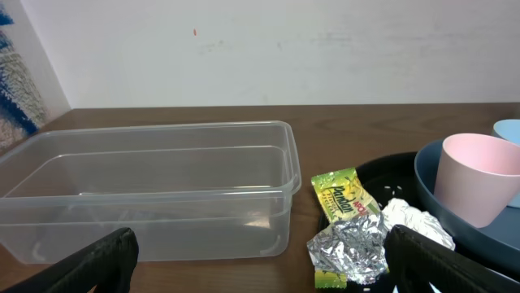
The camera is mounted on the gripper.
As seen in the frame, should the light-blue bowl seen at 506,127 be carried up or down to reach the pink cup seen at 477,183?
down
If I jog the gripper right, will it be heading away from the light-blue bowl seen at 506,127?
no
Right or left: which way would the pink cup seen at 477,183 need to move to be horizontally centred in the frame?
left
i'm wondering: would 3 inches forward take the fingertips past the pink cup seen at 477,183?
no
